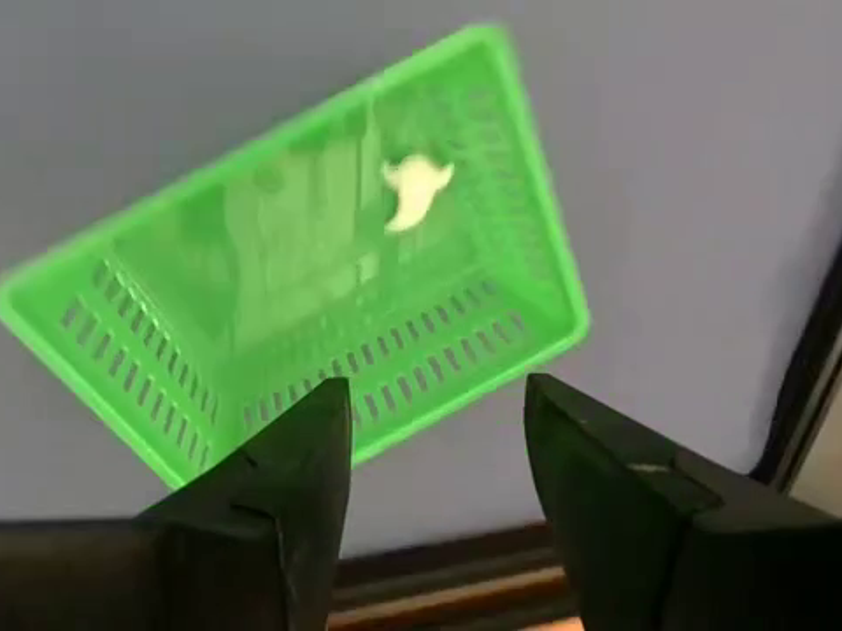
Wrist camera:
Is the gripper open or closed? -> The gripper is open, with a wide gap between its two fingers.
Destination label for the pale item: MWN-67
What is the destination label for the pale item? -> The destination label for the pale item is MWN-67.
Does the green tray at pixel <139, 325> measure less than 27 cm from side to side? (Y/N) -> Y
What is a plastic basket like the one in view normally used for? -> It is normally used for holding and organising small items.
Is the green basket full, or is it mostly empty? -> It is mostly empty, with just one small pale object in it.
